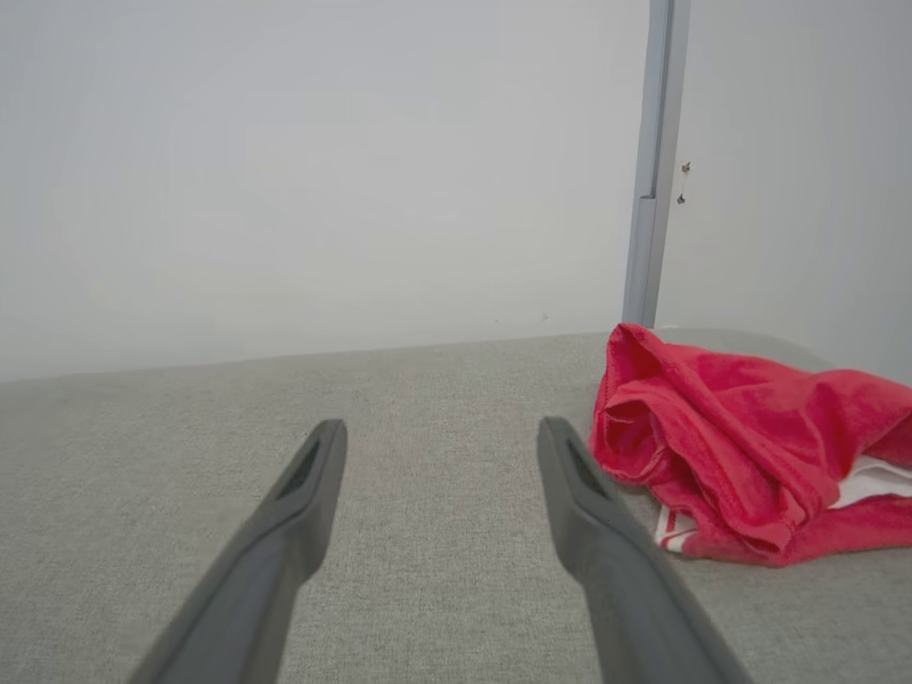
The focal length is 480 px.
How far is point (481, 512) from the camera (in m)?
0.26
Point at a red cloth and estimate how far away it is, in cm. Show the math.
Pixel: (730, 430)
Edges: (804, 560), (843, 369)
Size in the image = √((843 - 804)² + (560 - 369)²) = 195 px
Physical size ≈ 9.7 cm
Depth = focal length · physical size / size in the image = 480 · 9.7 / 195 = 23.9 cm
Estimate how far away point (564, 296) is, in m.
0.64
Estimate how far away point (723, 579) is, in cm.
21.5
